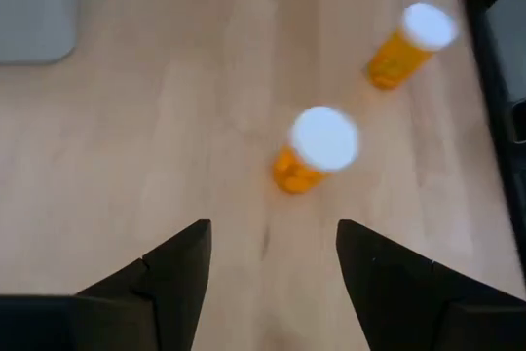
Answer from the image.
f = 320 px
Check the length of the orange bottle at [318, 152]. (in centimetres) about 7 cm
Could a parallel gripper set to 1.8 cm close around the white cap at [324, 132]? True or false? false
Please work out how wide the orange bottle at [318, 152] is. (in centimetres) about 4 cm
